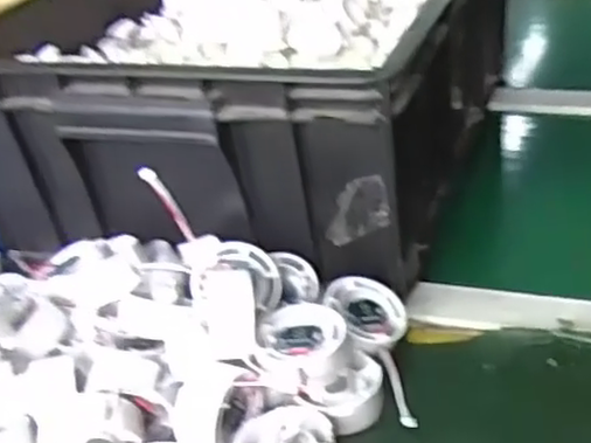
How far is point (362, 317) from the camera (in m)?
0.507
